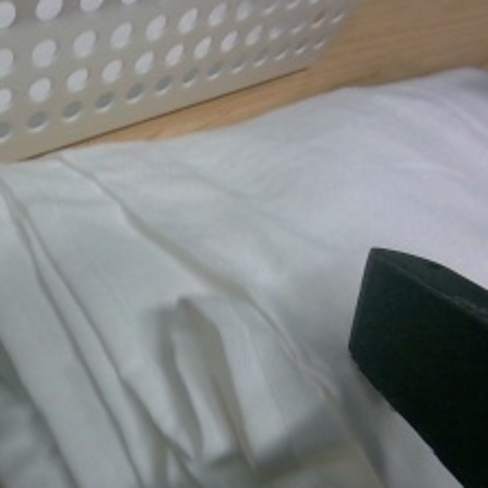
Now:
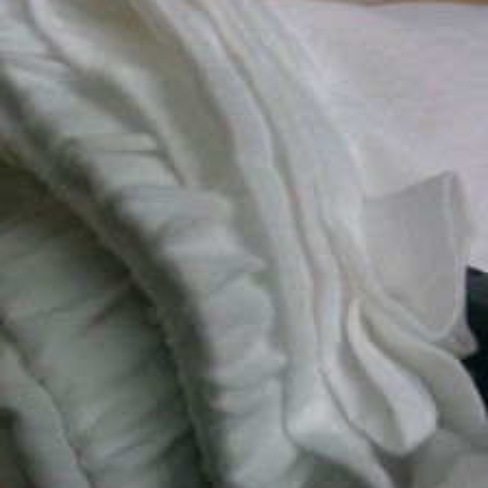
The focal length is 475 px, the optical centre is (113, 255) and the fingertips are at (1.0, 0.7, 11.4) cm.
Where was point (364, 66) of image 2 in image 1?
[251, 174]
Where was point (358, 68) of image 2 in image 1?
[245, 175]
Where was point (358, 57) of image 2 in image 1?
[245, 168]
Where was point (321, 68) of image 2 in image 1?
[214, 176]
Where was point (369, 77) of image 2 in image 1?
[254, 181]
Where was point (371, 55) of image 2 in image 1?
[255, 166]
